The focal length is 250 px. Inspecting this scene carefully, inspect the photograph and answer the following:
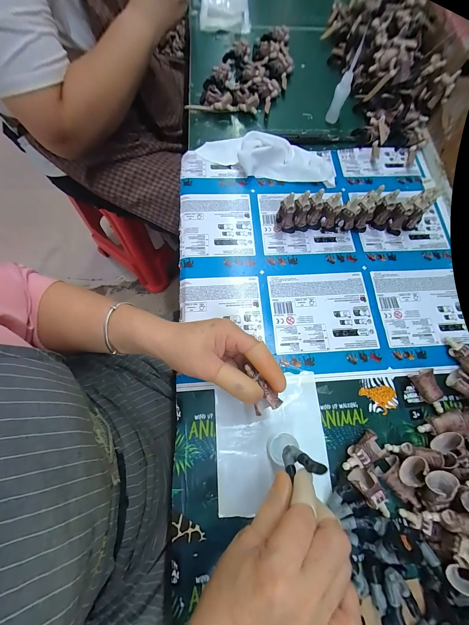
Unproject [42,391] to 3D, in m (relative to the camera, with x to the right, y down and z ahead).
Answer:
(-0.149, 0.061, 0.190)

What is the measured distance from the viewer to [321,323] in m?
0.321

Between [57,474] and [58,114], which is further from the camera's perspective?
[58,114]

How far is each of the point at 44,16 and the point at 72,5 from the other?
0.301 feet

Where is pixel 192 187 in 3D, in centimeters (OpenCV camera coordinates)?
(-6.5, -19.3, 37.9)

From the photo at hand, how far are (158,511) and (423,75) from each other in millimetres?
771

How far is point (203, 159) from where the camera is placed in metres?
0.396

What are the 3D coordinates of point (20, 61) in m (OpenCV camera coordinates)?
(-0.301, -0.352, 0.345)

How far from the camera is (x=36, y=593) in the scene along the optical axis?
0.147m

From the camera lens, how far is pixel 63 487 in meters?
0.174

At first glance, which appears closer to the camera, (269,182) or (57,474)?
(57,474)

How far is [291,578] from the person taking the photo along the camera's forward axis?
15.3cm

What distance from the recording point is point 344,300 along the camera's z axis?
1.091 feet

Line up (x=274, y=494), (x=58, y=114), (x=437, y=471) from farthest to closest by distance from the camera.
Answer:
(x=58, y=114) > (x=437, y=471) > (x=274, y=494)

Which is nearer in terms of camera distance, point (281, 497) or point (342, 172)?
point (281, 497)

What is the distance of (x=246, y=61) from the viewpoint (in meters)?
0.466

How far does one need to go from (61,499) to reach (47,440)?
0.041 m

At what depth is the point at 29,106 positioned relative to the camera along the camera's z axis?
0.373m

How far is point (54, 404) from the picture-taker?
192mm

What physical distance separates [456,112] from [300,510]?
0.596 metres

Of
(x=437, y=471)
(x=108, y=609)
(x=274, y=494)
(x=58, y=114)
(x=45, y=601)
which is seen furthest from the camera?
(x=58, y=114)

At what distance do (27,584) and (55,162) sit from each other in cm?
69.1

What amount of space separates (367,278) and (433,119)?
33.4 cm
